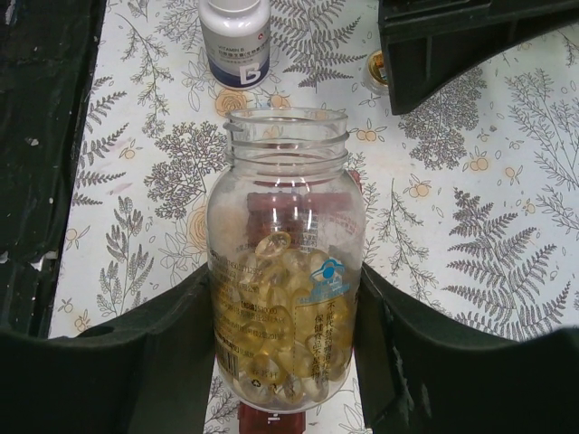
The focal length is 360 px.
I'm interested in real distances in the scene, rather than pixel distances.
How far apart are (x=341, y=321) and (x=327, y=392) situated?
2.8cm

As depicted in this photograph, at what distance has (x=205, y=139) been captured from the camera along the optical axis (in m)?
0.283

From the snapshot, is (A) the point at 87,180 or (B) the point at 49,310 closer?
(B) the point at 49,310

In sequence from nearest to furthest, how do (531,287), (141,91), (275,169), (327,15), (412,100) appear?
(275,169) → (412,100) → (531,287) → (141,91) → (327,15)

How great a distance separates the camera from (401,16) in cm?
17.1

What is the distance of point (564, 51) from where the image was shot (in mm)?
334

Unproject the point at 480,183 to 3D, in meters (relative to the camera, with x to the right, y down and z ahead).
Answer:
(0.156, -0.030, 0.288)

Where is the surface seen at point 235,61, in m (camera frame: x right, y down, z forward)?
(-0.040, -0.118, 0.263)

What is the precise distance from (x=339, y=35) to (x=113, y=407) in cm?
33.7

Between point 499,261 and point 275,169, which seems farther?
point 499,261

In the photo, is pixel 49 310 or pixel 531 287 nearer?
pixel 49 310

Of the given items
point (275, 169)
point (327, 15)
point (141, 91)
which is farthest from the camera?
point (327, 15)

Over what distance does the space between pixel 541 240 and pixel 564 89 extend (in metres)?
0.152

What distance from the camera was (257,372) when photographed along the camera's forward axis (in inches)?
4.24

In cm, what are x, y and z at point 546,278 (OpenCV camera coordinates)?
(19.7, 4.4, 26.9)

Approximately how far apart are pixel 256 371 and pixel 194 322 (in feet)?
0.081

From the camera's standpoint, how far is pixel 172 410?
0.083 metres

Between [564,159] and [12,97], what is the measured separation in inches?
18.18

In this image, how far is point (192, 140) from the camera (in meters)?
0.282

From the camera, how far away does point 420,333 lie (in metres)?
0.074

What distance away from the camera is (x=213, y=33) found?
240mm

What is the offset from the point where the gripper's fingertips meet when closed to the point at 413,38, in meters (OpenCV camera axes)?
(0.063, -0.110, 0.026)

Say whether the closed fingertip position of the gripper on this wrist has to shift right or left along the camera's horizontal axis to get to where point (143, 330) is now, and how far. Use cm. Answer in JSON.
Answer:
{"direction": "left", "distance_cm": 3.0}

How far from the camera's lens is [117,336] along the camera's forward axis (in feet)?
0.230

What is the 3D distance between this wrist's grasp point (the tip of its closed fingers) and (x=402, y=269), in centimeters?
14.4

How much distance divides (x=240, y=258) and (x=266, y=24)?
210 mm

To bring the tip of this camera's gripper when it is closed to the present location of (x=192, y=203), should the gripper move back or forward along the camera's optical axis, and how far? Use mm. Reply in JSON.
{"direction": "forward", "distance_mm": 118}
